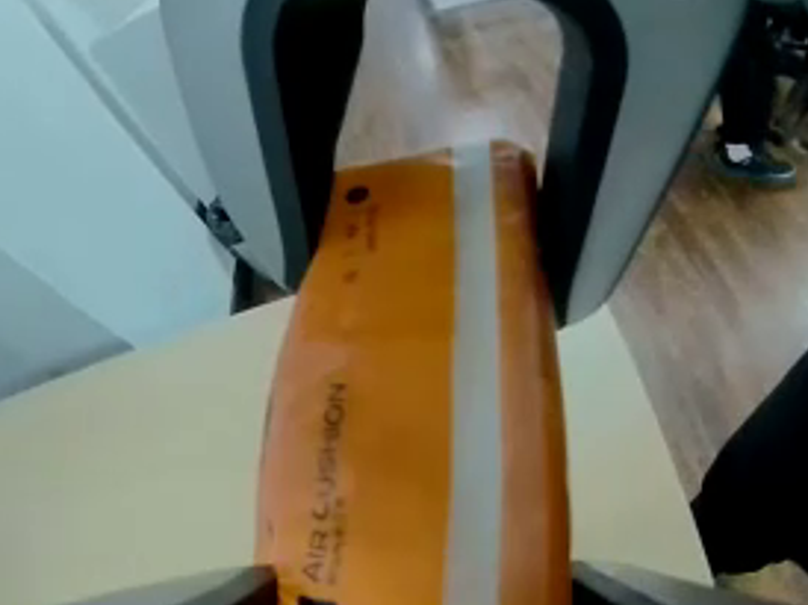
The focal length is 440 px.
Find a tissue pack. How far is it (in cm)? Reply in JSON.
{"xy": [411, 464], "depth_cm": 8.6}
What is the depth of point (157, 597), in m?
0.063
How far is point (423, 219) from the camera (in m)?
0.115
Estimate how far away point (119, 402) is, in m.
0.301
